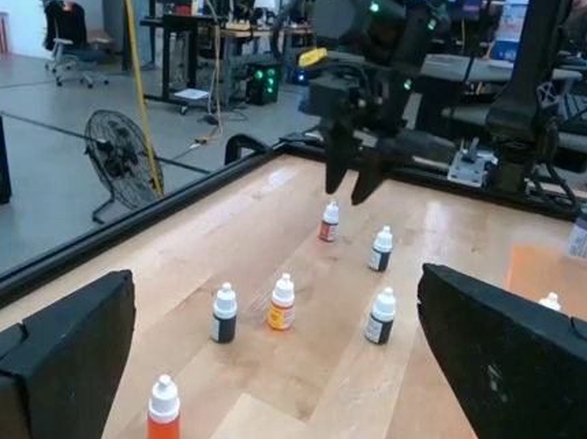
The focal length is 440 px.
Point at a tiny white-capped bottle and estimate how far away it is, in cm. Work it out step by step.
Position in the image: (382, 246)
Opposite edges: (377, 270), (386, 226)
Span in pixels = sqrt((386 - 377)^2 + (270 - 226)^2) = 45 px
Actual span: about 4.8 cm
Distance = focal length * actual span / span in pixels = 440 * 4.8 / 45 = 46.9 cm
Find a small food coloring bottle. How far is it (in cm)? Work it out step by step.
Position in the image: (281, 293)
Opposite edges: (278, 329), (289, 275)
Span in pixels = sqrt((289 - 278)^2 + (329 - 275)^2) = 55 px
Actual span: about 4.7 cm
Distance = focal length * actual span / span in pixels = 440 * 4.7 / 55 = 37.6 cm
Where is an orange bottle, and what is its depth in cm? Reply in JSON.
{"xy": [164, 406], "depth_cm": 25.3}
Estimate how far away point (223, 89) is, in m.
3.68
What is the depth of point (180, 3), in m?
3.51
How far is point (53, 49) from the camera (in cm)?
466.5
